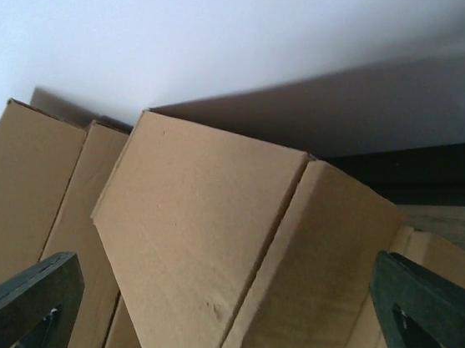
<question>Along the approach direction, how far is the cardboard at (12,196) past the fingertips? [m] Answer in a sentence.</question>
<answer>Moving straight along its axis, the tool tip reaches the level of the cardboard at (12,196) after 0.132 m.</answer>
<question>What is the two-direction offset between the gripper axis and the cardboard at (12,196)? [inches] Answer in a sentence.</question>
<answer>The gripper should go 6.3 in to the left and 2.3 in down.</answer>
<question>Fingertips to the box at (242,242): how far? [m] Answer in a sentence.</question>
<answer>Distance from the claw tips to the box at (242,242) is estimated at 0.010 m.</answer>
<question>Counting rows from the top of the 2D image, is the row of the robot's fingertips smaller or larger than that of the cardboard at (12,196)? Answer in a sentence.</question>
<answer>The row number is larger for the robot's fingertips.</answer>
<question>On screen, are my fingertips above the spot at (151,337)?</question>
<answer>Yes.</answer>
